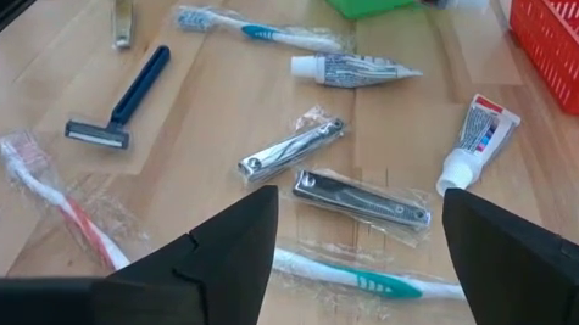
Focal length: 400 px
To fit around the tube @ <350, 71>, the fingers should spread 2.4 cm.
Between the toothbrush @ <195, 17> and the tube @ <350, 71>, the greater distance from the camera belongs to the toothbrush.
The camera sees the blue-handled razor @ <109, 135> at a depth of 25.7 cm.
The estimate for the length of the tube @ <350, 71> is 10.4 cm.
